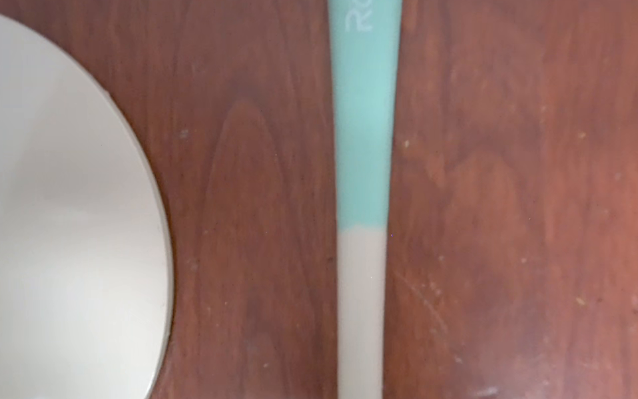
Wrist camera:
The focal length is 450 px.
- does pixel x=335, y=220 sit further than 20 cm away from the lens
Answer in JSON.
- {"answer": false}
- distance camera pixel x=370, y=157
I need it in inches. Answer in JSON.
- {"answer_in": 4.3}
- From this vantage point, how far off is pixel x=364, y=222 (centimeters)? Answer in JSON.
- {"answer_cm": 11.0}
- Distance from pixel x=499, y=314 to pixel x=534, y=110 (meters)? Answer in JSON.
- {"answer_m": 0.049}
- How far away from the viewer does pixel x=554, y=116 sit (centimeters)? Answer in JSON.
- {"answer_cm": 10.8}
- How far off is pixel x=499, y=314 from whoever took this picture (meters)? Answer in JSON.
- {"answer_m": 0.112}
